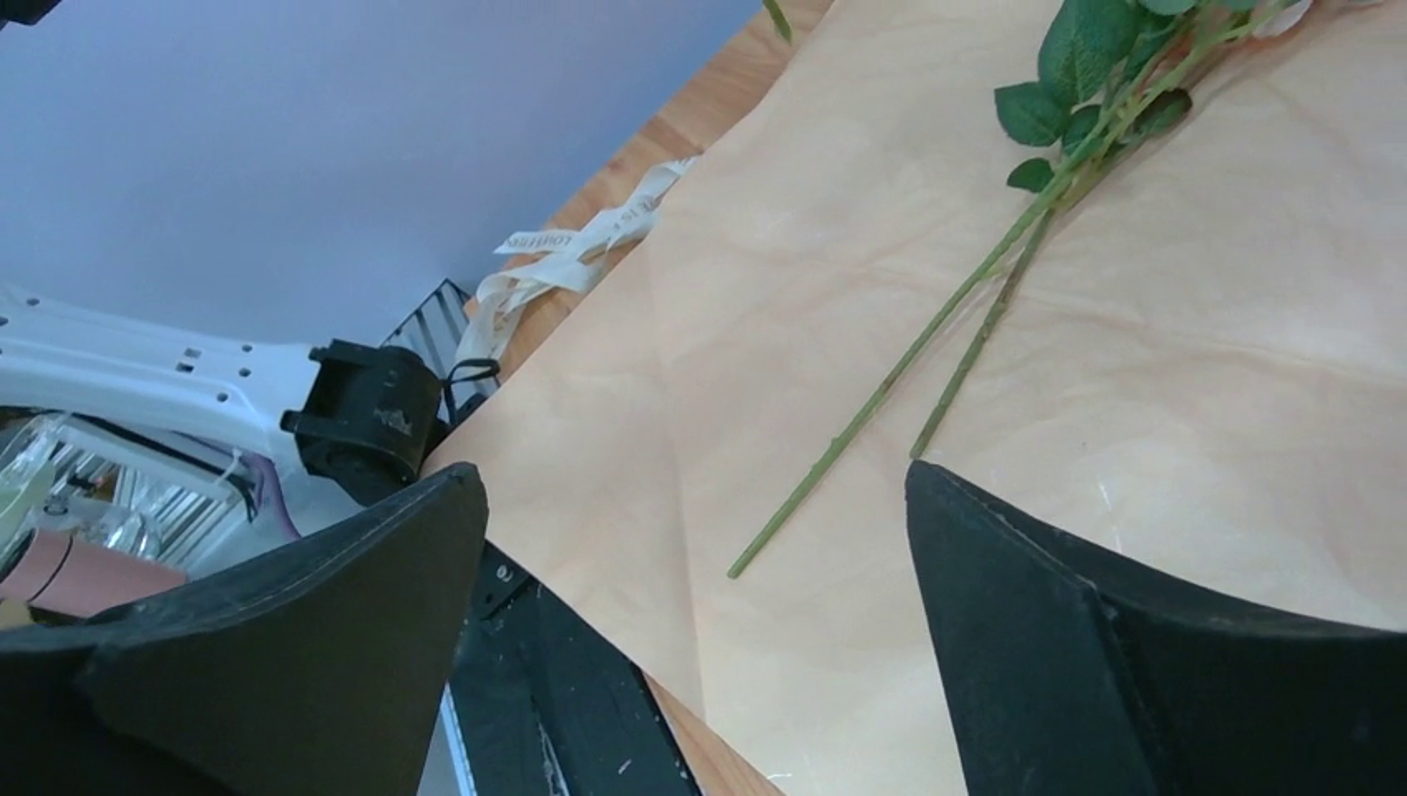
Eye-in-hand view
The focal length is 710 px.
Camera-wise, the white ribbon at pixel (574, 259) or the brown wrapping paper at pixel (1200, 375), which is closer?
The brown wrapping paper
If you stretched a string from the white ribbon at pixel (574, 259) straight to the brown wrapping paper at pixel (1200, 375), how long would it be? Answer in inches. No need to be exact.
About 18 inches
